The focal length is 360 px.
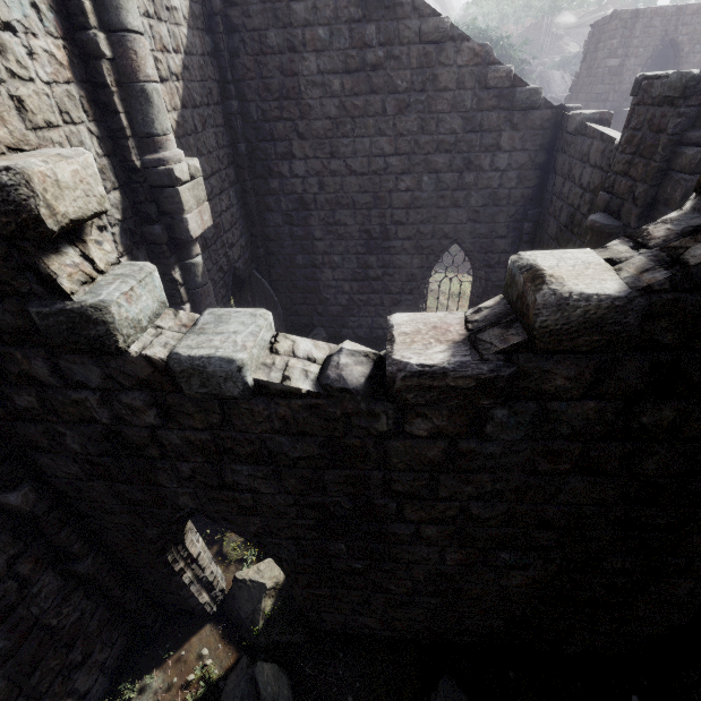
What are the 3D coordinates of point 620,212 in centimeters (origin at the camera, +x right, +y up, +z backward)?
(464, 237, -629)

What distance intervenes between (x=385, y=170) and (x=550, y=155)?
14.7 feet

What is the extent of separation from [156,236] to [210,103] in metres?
4.60

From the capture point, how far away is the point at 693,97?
16.3ft

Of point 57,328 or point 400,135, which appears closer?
point 57,328

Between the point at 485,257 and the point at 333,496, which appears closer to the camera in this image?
the point at 333,496

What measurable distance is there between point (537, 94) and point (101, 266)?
10.7 m

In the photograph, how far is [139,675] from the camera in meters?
6.14

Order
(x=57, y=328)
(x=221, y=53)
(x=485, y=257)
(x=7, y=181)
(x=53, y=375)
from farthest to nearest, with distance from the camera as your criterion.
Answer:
(x=485, y=257)
(x=221, y=53)
(x=53, y=375)
(x=57, y=328)
(x=7, y=181)

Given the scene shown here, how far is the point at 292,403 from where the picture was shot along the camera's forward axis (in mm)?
3199

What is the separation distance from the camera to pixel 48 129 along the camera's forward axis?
474 cm

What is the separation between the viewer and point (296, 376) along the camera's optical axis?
3186 mm

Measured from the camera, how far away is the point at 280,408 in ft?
10.6

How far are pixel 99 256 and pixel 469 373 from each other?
3.34 m

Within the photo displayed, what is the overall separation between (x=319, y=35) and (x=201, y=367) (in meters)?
9.87

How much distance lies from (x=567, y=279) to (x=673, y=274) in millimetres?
567

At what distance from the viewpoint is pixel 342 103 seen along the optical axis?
963 cm

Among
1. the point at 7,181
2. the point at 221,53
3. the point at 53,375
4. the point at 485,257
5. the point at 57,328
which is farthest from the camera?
the point at 485,257

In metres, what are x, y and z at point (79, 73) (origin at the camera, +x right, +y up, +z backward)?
(-3.93, 4.02, -5.22)

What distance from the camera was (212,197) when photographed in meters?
9.11

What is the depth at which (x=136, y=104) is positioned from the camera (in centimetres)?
579

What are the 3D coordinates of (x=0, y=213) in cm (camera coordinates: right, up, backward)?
(-240, 94, -246)

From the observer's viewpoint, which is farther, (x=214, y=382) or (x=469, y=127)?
(x=469, y=127)
